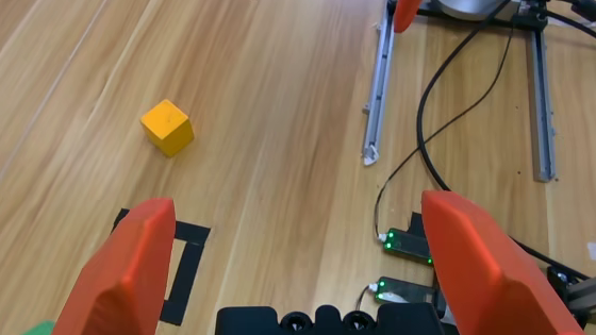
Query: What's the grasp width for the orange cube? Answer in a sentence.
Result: I'd estimate 0.045 m.
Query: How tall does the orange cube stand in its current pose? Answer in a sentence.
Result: Its top is 0.041 m up.
